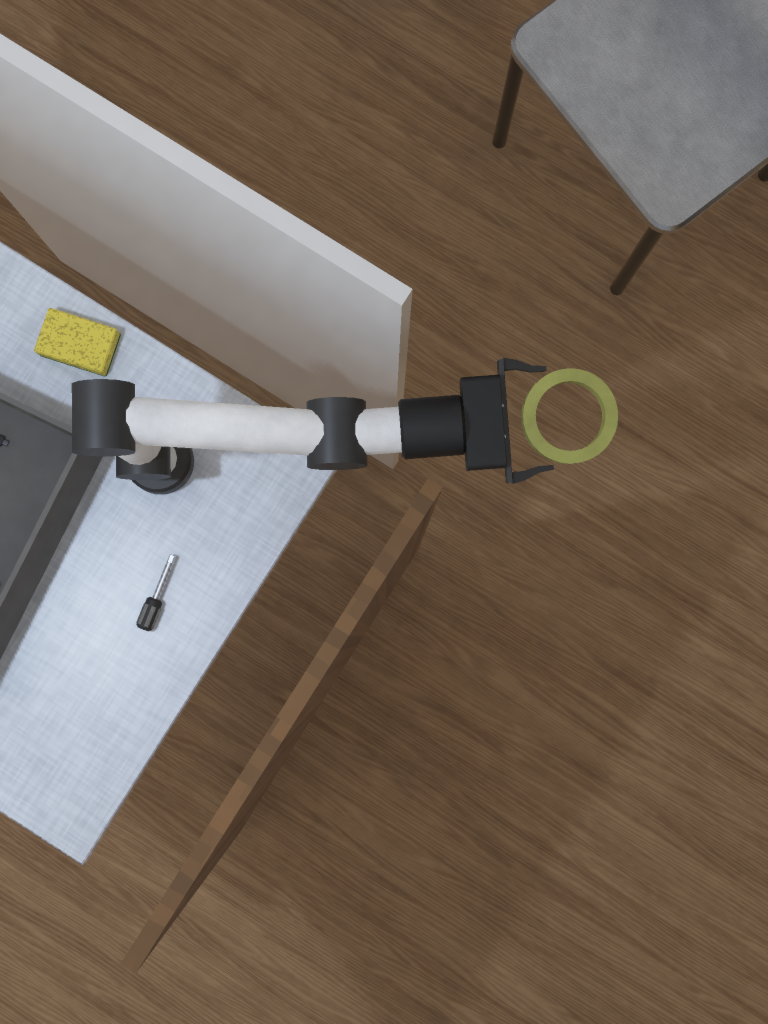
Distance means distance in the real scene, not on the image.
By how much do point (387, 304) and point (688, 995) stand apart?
1.758 m

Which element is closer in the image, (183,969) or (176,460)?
(176,460)

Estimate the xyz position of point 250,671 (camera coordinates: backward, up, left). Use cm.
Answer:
(-267.7, -31.0, 25.9)

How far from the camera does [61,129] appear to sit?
155.3cm

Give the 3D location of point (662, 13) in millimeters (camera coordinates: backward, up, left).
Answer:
(-2319, 839, -469)

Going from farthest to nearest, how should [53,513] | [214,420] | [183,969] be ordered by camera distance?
[183,969], [53,513], [214,420]

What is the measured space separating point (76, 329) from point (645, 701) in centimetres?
140.2

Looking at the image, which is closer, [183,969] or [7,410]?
[7,410]

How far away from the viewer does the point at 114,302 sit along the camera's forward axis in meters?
2.743

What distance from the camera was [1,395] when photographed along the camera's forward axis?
5.547 ft

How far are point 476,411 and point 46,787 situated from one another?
75.7 centimetres

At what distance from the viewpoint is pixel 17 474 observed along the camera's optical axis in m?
1.800

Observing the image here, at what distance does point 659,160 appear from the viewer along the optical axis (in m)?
2.296

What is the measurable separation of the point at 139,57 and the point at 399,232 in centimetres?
63.9

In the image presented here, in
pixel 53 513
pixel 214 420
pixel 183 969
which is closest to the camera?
pixel 214 420

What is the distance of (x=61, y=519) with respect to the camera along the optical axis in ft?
5.746

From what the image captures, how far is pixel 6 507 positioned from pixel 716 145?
51.57 inches

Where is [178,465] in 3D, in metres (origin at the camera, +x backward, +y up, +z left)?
(-1.769, 0.060, 0.264)

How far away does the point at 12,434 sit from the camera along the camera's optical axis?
5.920ft

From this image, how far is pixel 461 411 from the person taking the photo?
1483 mm

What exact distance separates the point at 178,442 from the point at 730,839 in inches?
64.73

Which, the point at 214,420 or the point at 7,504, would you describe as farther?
the point at 7,504

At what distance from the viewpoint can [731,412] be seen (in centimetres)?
272.3
